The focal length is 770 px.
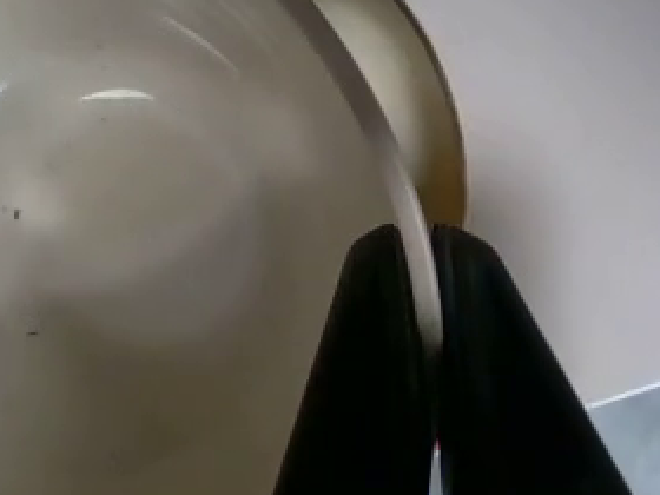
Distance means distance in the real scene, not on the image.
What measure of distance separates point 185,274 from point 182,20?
0.179 feet

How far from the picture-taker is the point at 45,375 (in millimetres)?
179

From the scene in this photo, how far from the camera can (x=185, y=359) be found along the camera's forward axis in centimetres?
17.4

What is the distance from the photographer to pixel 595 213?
0.628 ft

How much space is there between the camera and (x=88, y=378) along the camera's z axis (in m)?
0.179

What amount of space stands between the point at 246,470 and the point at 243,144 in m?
0.068

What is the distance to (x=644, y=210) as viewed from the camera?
0.187 metres

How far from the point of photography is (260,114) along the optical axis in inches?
6.14

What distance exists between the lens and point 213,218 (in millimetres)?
169

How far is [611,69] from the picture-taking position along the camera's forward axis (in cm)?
19.2

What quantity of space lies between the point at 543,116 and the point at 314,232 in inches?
3.09

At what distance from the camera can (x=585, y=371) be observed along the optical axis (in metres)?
0.190

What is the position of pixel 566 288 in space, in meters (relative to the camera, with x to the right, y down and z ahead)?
(0.061, 0.010, 0.193)

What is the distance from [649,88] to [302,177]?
9.5cm

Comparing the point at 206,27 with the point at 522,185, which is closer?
the point at 206,27

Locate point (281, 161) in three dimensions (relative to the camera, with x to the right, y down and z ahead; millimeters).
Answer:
(-9, -17, 157)

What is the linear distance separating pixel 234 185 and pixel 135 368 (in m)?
0.049

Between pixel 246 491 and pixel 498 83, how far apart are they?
4.72 inches

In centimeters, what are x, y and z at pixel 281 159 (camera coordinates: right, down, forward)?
(-0.9, -1.8, 15.7)
